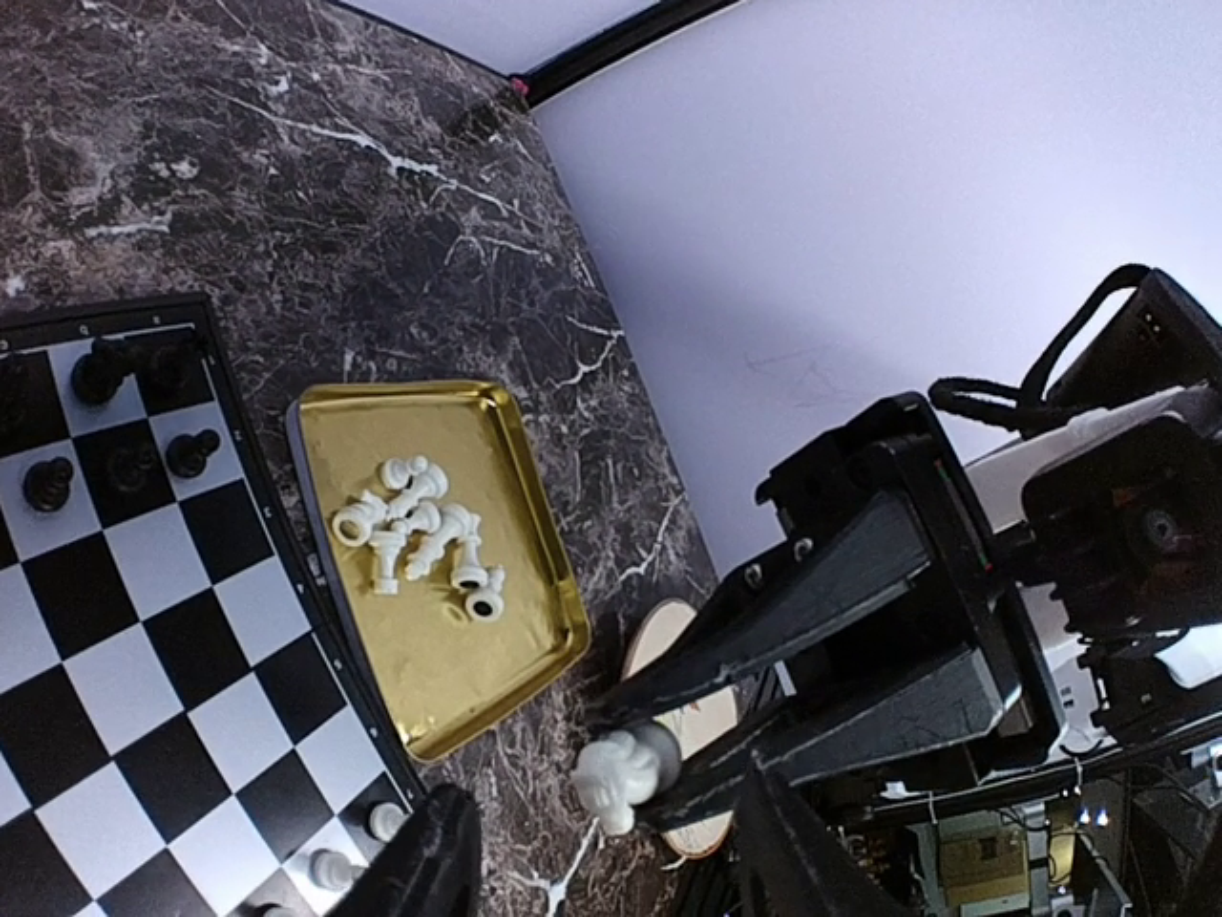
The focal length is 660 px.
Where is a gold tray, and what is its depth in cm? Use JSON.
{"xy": [451, 673], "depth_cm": 30.8}
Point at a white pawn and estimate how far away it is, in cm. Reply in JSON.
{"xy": [455, 516], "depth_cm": 32.1}
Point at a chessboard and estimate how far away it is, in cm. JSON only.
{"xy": [197, 740], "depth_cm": 17.2}
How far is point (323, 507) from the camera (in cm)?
27.0
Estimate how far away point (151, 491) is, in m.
0.186
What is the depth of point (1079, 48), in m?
0.461
